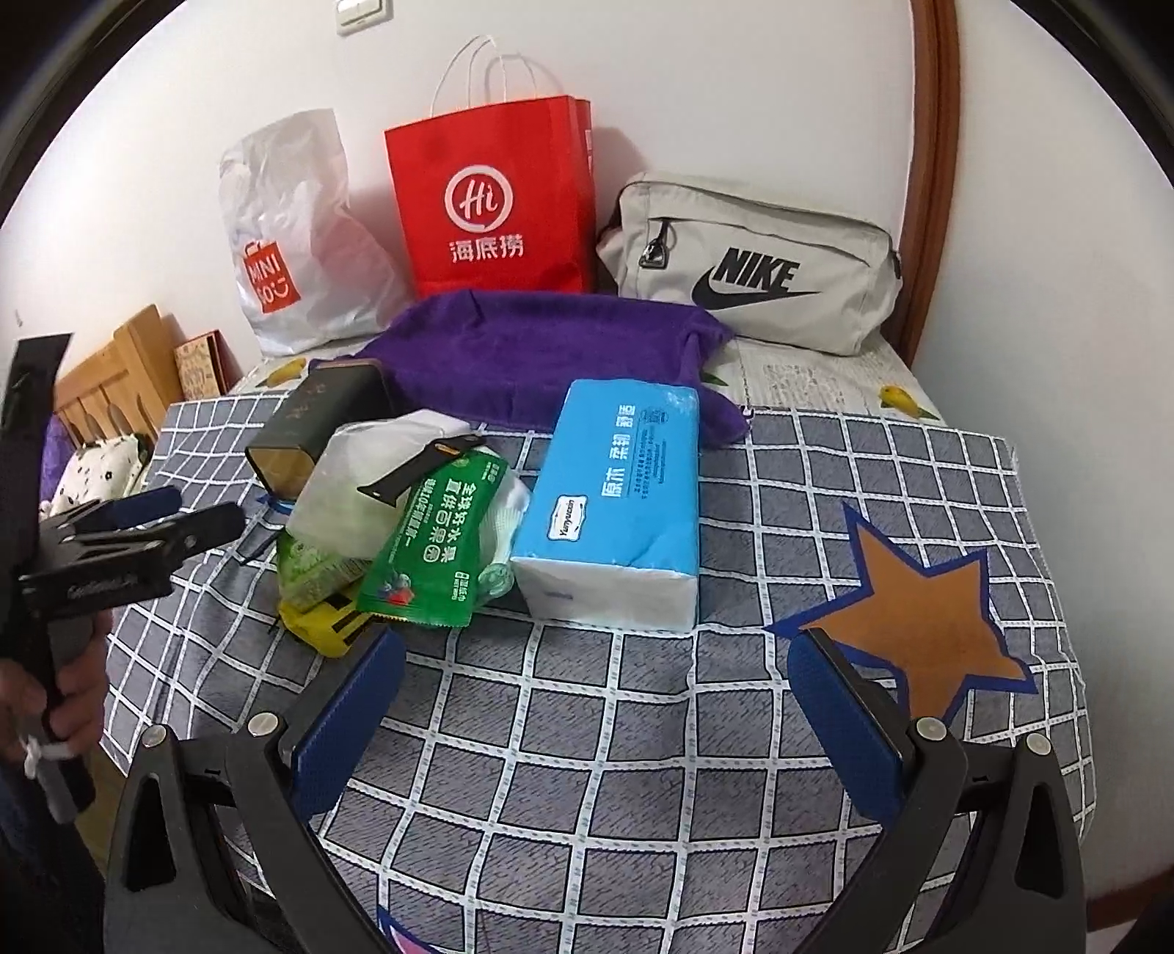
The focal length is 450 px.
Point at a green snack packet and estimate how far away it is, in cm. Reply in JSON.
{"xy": [312, 574], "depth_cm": 20.9}
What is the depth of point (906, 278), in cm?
51.8
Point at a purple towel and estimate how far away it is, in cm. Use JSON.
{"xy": [475, 356], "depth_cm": 44.5}
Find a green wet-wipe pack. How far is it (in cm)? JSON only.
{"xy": [422, 577], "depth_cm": 19.9}
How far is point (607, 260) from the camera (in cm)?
49.5
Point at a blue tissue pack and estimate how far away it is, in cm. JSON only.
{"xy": [605, 548], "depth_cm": 20.4}
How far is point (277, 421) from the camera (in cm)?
28.7
